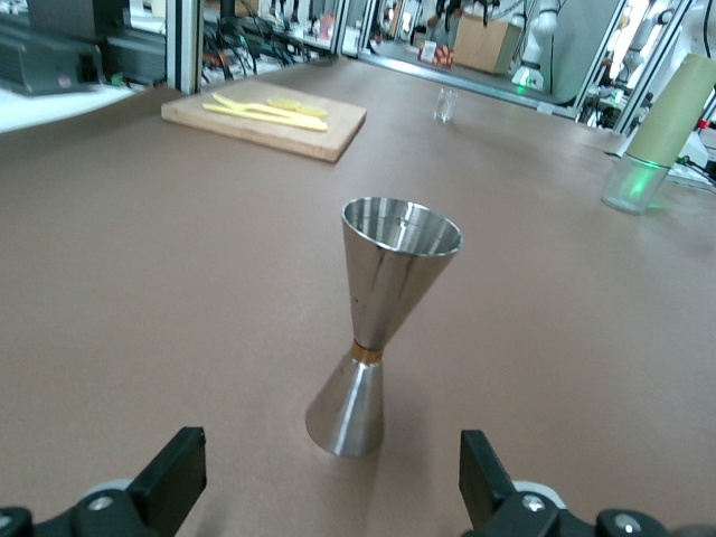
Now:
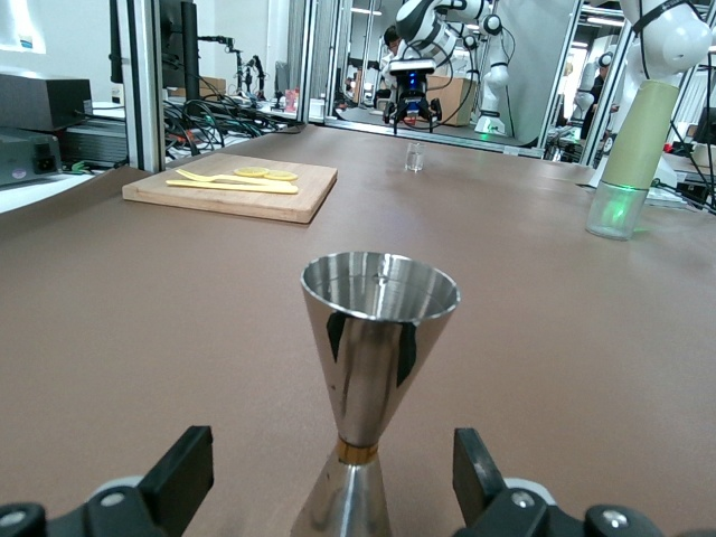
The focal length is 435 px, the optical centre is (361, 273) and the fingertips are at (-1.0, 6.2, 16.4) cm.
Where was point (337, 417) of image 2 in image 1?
[356, 325]
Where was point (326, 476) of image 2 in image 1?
[340, 371]
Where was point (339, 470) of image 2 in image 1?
[351, 367]
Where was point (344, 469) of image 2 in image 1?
[355, 365]
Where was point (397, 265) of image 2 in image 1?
[417, 213]
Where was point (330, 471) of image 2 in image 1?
[344, 367]
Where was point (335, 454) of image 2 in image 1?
[349, 355]
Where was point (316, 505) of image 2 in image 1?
[329, 393]
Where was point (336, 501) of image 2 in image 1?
[346, 390]
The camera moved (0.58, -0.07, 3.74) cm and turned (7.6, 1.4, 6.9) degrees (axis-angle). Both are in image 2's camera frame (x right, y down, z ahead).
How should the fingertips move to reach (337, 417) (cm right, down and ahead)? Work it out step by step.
In image 1: (356, 325)
Lens distortion: small
With the camera's turn undone = (356, 325) rotated by (-7.6, -1.4, -6.9) degrees = (355, 386)
Shift in y = 386 − 417 = -31 px
Pixels from centre = 386 − 273 = 113 px
Depth = (focal length × move down − pixels from centre × move ahead) ÷ shift = (435 × (-0.07) − 113 × 3.74) ÷ (-31) = (-30.45 − 422.62) ÷ (-31) = -453.07 ÷ (-31) = 14.6 cm
Right of the camera = (x − centre x) × depth ÷ focal length = (337 − 361) × 14.6 ÷ 435 = -0.8 cm
Down from the camera = (y − centre y) × depth ÷ focal length = (417 − 273) × 14.6 ÷ 435 = 4.8 cm
From the fingertips = (right, down, depth) − fingertips = (-0.8, 4.8, 14.6) − (-1.0, 6.2, 16.4) = (0.2, -1.4, -1.8) cm
Would the fingertips close on that exact spot? maybe
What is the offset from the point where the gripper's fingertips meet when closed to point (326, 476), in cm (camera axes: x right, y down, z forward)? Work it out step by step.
In image 1: (340, 371)
Lens distortion: small
With the camera's turn undone = (340, 371) rotated by (-7.6, -1.4, -6.9) degrees = (344, 436)
Shift in y = 436 − 476 = -40 px
Pixels from centre = 436 − 273 = 163 px
Depth = (focal length × move down − pixels from centre × move ahead) ÷ shift = (435 × (-0.07) − 163 × 3.74) ÷ (-40) = (-30.45 − 609.62) ÷ (-40) = -640.07 ÷ (-40) = 16.0 cm
Right of the camera = (x − centre x) × depth ÷ focal length = (326 − 361) × 16.0 ÷ 435 = -1.3 cm
Down from the camera = (y − centre y) × depth ÷ focal length = (476 − 273) × 16.0 ÷ 435 = 7.5 cm
From the fingertips = (right, down, depth) − fingertips = (-1.3, 7.5, 16.0) − (-1.0, 6.2, 16.4) = (-0.3, 1.3, -0.4) cm
Would the fingertips close on that exact spot? maybe
